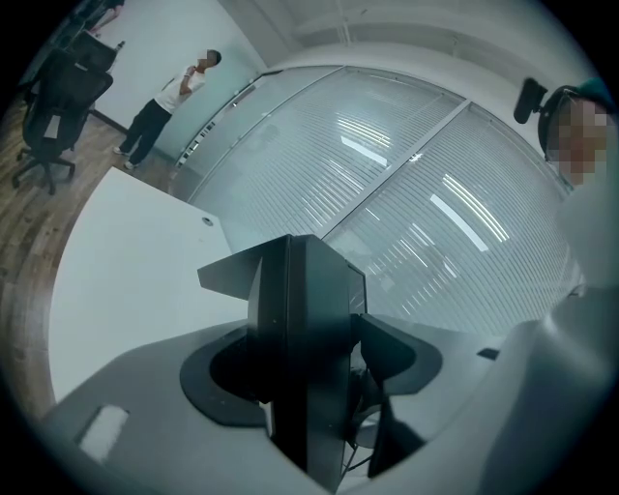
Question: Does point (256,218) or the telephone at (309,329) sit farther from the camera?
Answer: point (256,218)

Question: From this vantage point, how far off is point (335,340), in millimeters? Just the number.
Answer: 97

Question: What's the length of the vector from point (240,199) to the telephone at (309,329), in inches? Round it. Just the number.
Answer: 35

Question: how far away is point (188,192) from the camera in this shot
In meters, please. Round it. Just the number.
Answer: 1.16

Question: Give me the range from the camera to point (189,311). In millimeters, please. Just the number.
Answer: 346

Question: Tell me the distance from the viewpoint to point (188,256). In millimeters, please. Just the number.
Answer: 470

